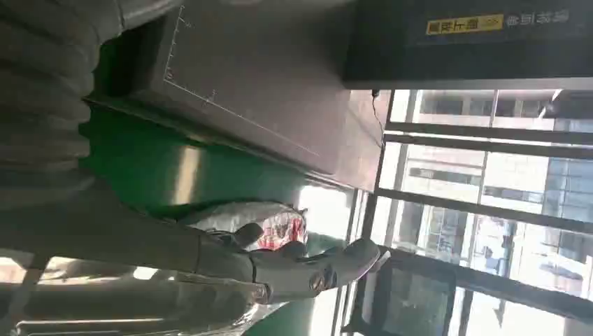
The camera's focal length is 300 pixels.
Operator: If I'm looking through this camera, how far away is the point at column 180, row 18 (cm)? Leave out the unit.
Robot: 20.5
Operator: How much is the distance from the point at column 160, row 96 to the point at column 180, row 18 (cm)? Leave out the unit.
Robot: 5.5
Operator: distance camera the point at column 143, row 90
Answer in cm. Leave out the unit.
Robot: 20.0
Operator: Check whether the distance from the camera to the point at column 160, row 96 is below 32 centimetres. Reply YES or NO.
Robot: YES
